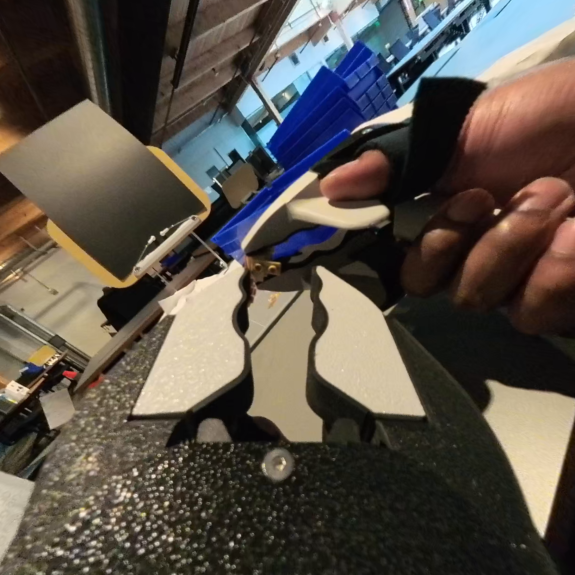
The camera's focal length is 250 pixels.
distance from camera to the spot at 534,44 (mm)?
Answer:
It's roughly 362 mm from the lens.
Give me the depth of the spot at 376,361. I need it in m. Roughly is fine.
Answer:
Looks like 0.08 m.
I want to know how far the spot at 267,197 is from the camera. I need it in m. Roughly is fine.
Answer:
It's 0.66 m away.
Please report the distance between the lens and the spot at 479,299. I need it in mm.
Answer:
About 112 mm from the camera.
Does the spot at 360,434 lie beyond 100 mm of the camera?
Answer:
Nope
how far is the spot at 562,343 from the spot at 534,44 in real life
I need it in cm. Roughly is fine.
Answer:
48 cm
